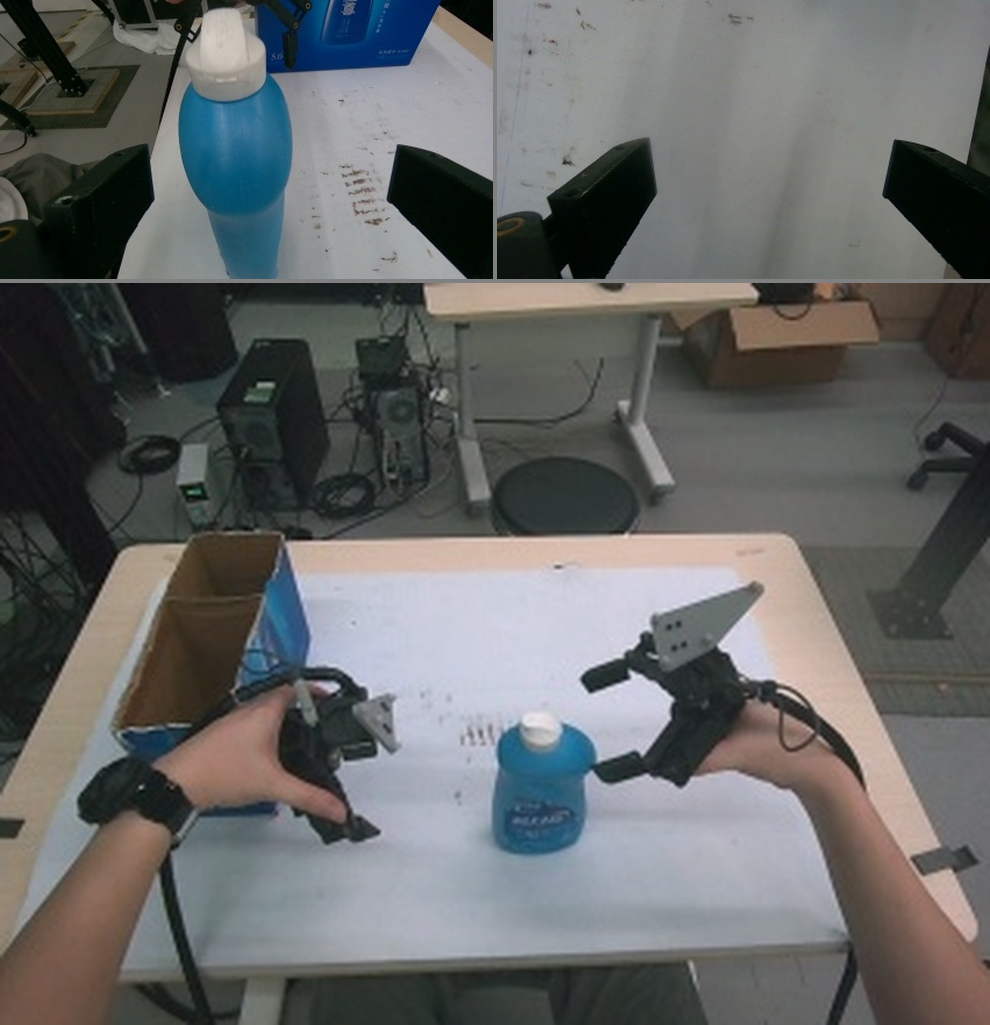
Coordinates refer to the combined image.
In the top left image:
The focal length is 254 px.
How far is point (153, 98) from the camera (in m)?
1.479
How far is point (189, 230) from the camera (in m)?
0.248
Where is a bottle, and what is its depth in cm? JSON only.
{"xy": [239, 145], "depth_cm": 9.8}
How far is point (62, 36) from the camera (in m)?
2.139
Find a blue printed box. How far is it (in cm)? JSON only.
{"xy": [348, 29], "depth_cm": 36.2}
